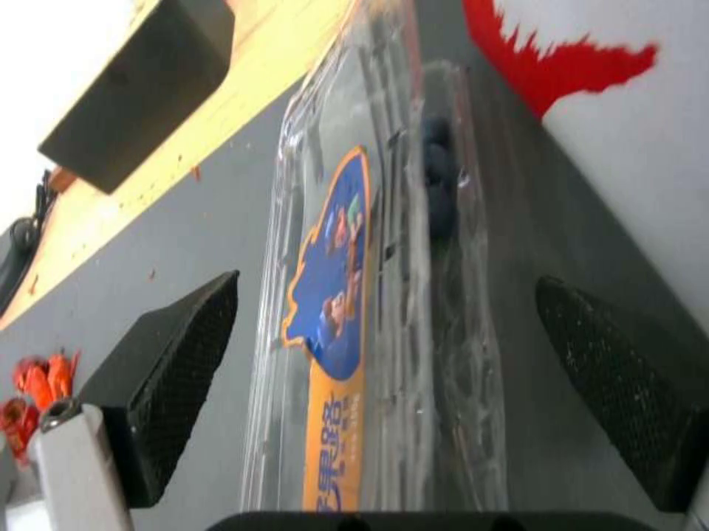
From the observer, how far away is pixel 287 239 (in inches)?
9.42

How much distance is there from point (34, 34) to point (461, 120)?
0.581 metres

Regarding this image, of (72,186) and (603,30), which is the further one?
(72,186)

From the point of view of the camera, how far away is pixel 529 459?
0.411 ft

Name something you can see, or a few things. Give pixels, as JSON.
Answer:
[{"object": "lid", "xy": [333, 243]}]

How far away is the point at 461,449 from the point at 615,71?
106mm

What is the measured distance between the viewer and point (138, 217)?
403 millimetres

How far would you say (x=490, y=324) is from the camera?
14.8cm

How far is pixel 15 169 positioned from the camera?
634 millimetres

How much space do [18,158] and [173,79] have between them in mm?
450

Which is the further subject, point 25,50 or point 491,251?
point 25,50

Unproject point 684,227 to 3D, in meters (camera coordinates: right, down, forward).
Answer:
(0.075, -0.007, 0.081)

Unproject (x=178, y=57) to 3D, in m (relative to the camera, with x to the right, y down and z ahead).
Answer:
(-0.187, -0.165, 0.372)

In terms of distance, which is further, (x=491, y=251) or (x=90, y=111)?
(x=90, y=111)

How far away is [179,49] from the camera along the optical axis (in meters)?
0.368

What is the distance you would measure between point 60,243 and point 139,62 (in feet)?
0.968

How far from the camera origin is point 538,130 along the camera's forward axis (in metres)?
0.165

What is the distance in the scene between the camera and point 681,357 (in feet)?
0.251
